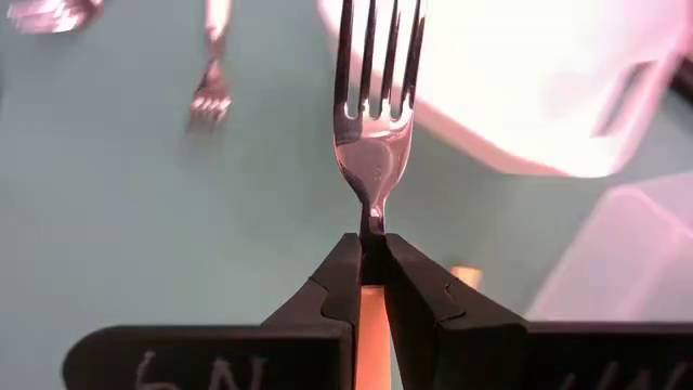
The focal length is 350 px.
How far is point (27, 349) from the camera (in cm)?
24.7
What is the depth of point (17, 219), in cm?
25.0
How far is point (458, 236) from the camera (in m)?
0.28
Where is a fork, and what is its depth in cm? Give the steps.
Pixel: (371, 139)
Endpoints: (334, 118), (412, 127)
Apparent size = sqrt((412 - 334)^2 + (127 - 118)^2) = 79 px
True size: about 2.3 cm
Depth = focal length * true size / apparent size = 350 * 2.3 / 79 = 10.2 cm
